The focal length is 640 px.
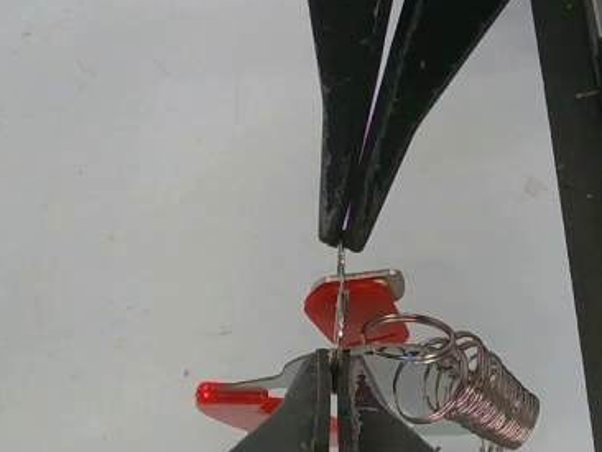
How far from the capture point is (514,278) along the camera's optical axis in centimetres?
38.7

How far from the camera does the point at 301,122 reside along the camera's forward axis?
0.50 m

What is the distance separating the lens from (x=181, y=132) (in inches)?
20.82

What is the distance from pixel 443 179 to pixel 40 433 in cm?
32.4

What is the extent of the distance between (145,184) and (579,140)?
321 mm

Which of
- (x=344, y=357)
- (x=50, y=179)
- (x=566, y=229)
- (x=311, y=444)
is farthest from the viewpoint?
(x=50, y=179)

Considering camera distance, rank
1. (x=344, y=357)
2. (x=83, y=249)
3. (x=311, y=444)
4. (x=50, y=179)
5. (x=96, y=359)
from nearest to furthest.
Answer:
(x=311, y=444) → (x=344, y=357) → (x=96, y=359) → (x=83, y=249) → (x=50, y=179)

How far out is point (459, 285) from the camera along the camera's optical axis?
1.299 feet

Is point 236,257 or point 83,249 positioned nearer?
point 236,257

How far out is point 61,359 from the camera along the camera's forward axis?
1.510 feet

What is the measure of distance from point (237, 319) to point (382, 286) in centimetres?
28.8

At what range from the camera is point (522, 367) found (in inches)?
14.12

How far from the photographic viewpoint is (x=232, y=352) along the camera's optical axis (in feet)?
1.38

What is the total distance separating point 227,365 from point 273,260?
0.08 meters

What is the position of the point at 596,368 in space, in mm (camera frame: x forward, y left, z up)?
(347, -167, -81)

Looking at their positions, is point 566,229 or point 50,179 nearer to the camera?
point 566,229

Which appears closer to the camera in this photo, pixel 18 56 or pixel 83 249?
pixel 83 249

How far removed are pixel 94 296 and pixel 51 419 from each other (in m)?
0.09

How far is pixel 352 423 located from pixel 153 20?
0.57 metres

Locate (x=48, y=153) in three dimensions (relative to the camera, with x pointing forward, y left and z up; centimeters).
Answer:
(56.4, 21.2, 6.0)

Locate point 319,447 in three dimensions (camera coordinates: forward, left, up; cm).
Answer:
(9.1, -0.3, -3.2)

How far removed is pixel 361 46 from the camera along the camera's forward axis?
0.12 metres

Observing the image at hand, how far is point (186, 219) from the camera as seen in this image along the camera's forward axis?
485mm
